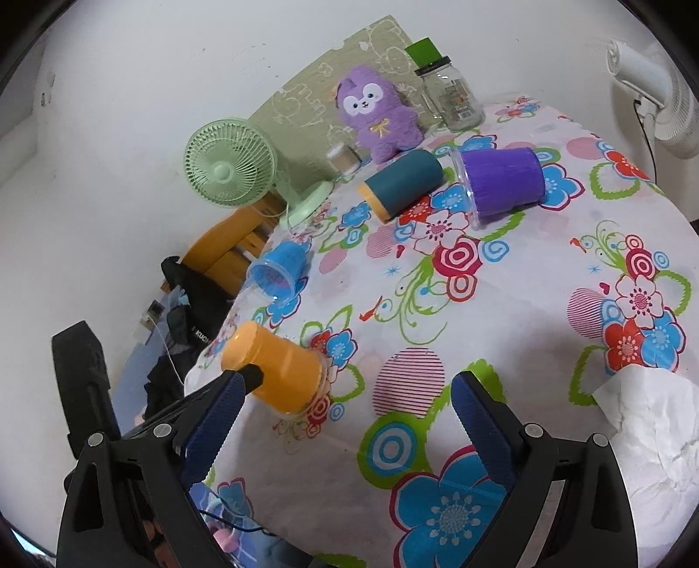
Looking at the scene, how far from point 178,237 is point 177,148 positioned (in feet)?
1.384

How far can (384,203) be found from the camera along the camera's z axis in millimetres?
314

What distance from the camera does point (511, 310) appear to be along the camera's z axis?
0.533 ft

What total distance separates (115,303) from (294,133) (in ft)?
4.259

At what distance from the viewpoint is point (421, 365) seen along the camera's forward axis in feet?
0.613

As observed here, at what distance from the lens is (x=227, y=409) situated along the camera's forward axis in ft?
0.300

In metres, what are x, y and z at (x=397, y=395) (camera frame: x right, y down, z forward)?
(0.036, 0.070, 0.183)

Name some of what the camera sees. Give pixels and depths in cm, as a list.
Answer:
- orange cup (280,372): 21.0 cm

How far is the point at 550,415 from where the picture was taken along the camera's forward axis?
0.107 m

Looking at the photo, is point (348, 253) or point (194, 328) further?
point (194, 328)

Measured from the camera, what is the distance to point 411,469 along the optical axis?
14.1 centimetres

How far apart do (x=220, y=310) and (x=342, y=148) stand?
2.640 ft

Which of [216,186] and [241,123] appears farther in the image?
[216,186]

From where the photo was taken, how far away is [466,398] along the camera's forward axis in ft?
0.313

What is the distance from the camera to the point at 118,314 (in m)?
1.058

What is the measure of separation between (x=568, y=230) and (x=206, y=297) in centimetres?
112.7

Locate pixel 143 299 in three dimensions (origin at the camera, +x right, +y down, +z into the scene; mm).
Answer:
(-1123, 1, 1166)

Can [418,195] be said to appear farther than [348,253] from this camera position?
No
